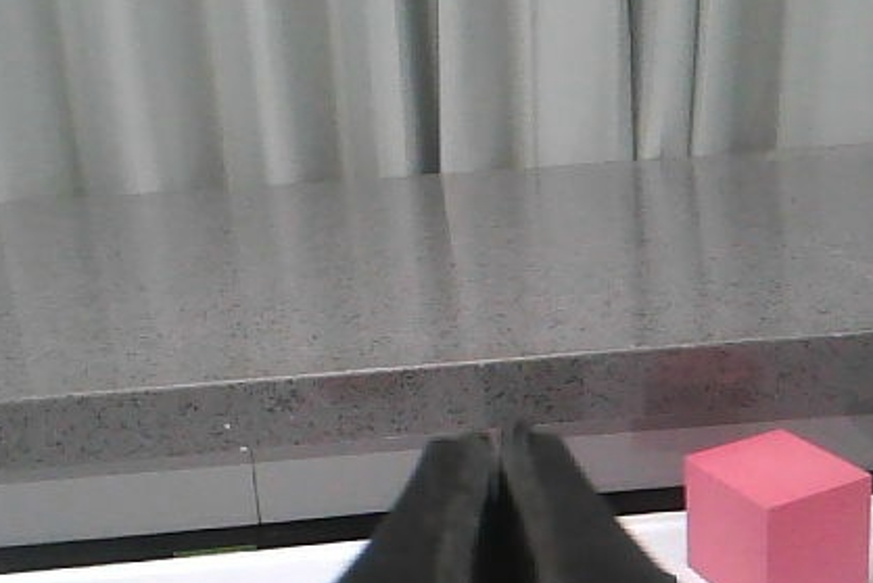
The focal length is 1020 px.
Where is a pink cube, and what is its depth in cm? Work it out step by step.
Location: (775, 508)
Edge pixels: (688, 527), (869, 527)
Size in the image = 869 − 688 = 181 px
True size ≈ 8.2 cm
Distance = focal length × true size ÷ size in the image = 1020 × 8.2 ÷ 181 = 46.2 cm
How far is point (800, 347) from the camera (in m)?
0.538
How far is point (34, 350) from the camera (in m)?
0.605
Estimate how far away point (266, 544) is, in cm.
55.8
